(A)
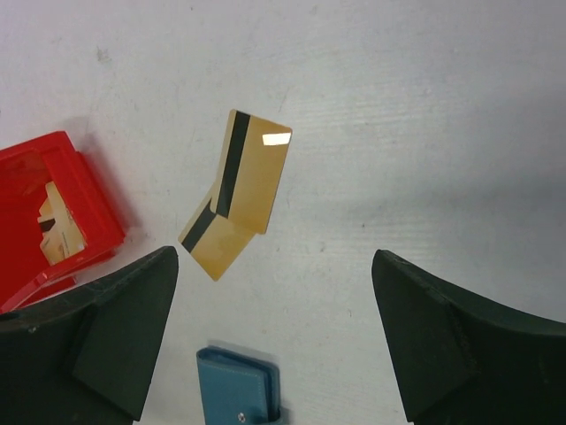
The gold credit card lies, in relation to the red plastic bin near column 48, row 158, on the right side of it in the image.
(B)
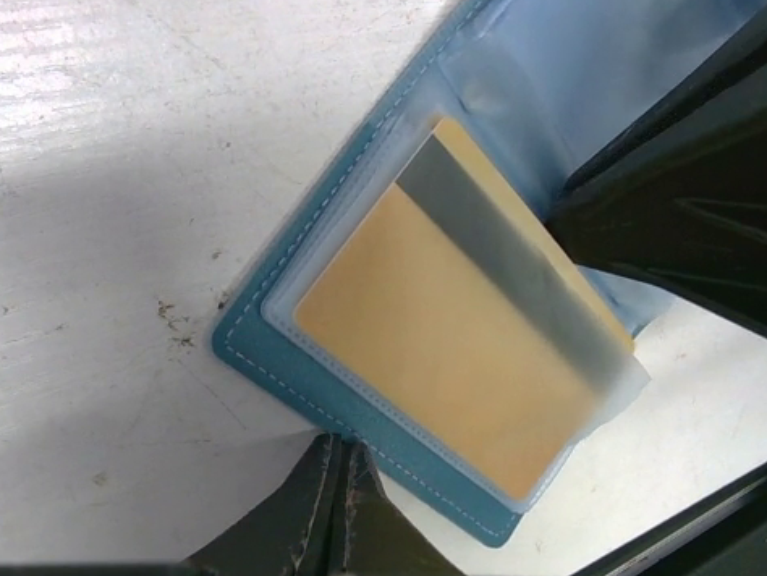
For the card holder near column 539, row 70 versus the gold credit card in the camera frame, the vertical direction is up.
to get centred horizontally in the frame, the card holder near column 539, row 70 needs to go left.
